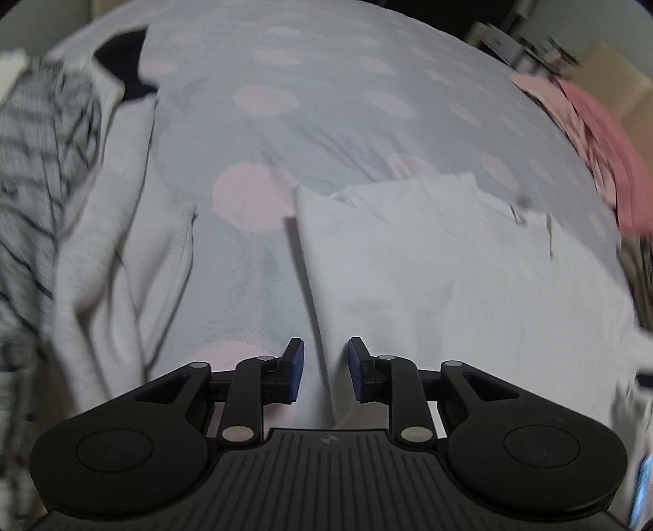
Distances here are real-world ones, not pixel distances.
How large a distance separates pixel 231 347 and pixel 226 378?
72 millimetres

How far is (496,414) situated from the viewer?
2.43 inches

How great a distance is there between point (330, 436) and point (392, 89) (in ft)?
1.446

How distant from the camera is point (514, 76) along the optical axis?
0.754 meters

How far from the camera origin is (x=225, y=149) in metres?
0.228

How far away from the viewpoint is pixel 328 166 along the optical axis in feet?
0.820

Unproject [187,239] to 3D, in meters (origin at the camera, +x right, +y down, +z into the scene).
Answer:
(-0.085, -0.022, 0.168)

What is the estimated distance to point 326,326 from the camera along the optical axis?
169 millimetres

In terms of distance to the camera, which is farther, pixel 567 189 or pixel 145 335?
pixel 567 189

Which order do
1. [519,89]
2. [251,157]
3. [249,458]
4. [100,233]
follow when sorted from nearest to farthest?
[249,458], [100,233], [251,157], [519,89]

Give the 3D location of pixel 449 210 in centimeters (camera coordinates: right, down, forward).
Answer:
(11.3, -6.2, 26.9)

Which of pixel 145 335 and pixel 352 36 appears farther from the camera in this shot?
pixel 352 36

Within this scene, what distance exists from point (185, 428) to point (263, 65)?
40.1cm

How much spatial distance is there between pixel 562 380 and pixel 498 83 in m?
0.814

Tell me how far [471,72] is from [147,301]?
0.842 meters

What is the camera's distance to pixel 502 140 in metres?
0.417

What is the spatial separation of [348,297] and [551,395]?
21.8cm

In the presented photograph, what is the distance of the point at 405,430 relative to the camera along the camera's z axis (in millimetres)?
63

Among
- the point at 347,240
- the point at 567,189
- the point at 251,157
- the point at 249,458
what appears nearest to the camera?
the point at 249,458

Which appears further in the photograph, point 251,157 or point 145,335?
point 251,157

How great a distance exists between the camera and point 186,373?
0.088m

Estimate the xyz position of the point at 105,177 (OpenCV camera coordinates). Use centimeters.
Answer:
(-14.4, -6.3, 15.0)

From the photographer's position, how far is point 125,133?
174mm
